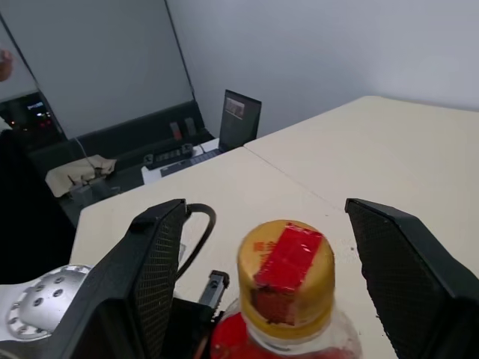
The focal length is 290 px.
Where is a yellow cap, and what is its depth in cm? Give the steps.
Location: (308, 303)
Endpoints: (285, 220), (285, 339)
Apparent size = 339 - 220 = 119 px
True size ≈ 3.7 cm
Depth = focal length * true size / apparent size = 290 * 3.7 / 119 = 9.0 cm
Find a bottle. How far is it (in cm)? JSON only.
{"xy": [285, 315], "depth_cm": 8.5}
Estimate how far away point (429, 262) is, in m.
0.063
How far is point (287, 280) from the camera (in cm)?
8.4
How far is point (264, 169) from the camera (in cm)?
57.5
